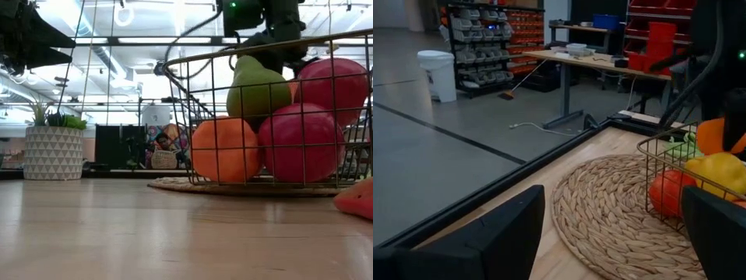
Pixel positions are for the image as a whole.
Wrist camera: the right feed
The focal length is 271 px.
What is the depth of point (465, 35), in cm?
364.7
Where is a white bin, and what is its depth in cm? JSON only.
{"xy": [437, 71], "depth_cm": 343.4}
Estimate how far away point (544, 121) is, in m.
3.29
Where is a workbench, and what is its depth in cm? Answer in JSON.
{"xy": [574, 61], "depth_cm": 256.4}
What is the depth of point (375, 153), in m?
2.33
